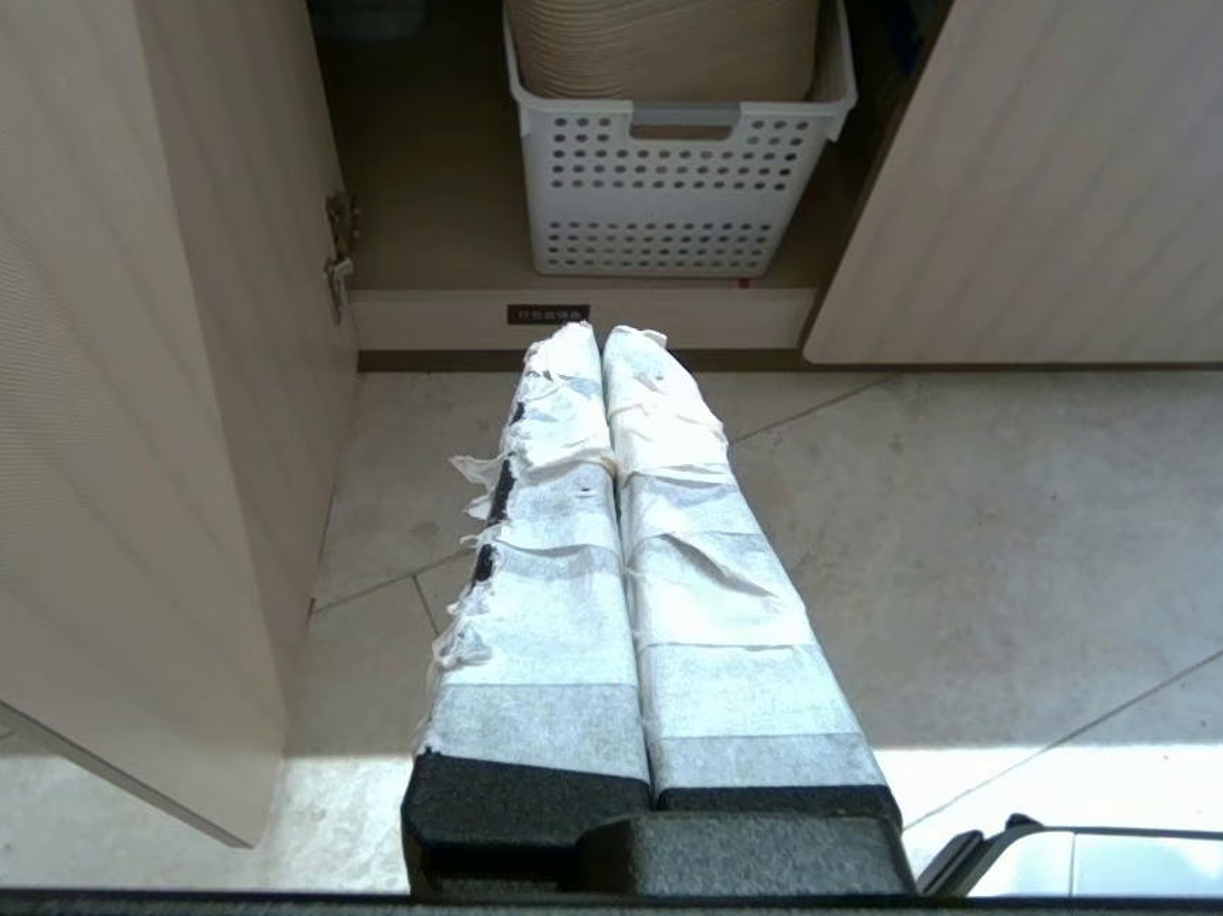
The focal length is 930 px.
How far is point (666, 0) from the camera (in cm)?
64.4
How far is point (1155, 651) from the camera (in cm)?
74.2
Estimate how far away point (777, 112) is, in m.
0.672
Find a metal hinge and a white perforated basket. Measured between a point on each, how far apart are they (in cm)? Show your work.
Metal hinge: pixel (341, 203), depth ≈ 74.7 cm
White perforated basket: pixel (664, 179), depth ≈ 75.1 cm
Gap across the image ≈ 26.3 cm
Depth gap = 75.1 - 74.7 = 0.4 cm
Straight-line distance = √(gap across the image² + depth gap²) = √(26.3² + 0.4²) = 26.3 cm
